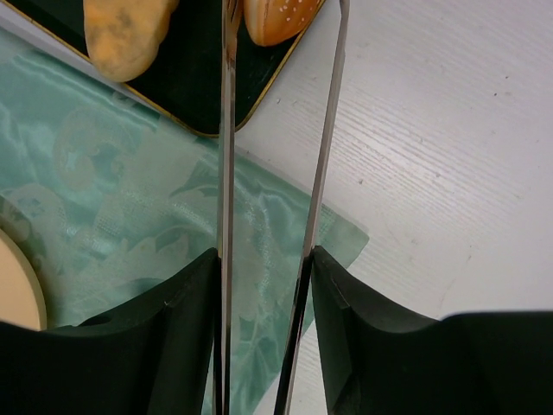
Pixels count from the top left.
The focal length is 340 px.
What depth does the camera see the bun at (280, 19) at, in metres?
Roughly 0.199 metres

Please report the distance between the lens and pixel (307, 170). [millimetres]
Roughly 254 millimetres

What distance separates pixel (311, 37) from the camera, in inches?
Roughly 9.4 inches

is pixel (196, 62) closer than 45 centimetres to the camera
Yes

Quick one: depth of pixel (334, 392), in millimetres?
Roughly 94 millimetres

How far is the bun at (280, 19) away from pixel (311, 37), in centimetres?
Roughly 4.8 centimetres

